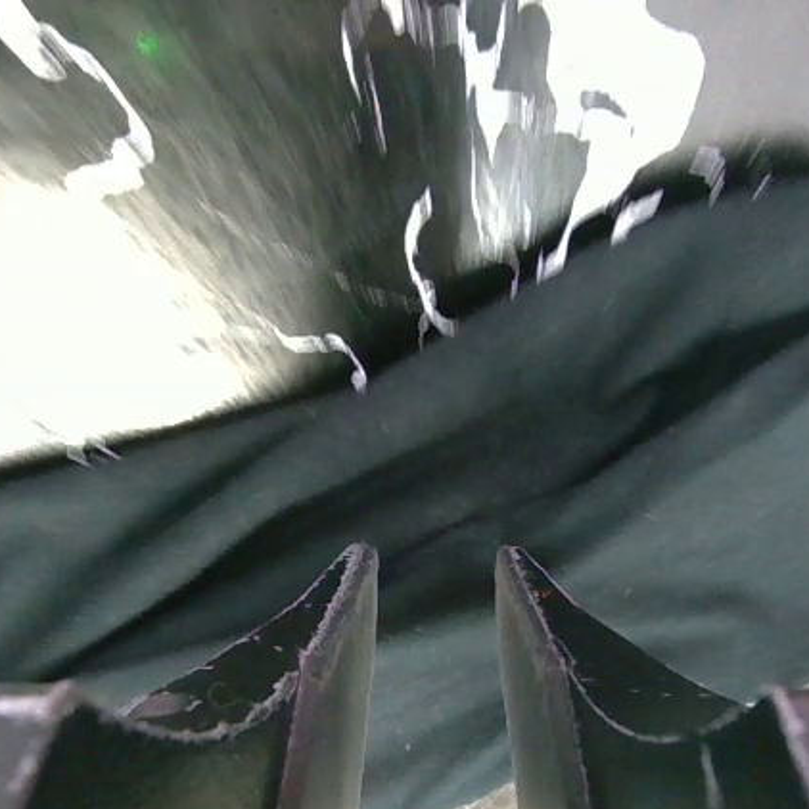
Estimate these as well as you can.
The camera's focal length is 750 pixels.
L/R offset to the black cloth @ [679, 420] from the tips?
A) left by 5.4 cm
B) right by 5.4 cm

B

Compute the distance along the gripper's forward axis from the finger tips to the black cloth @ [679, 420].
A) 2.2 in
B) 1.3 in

B

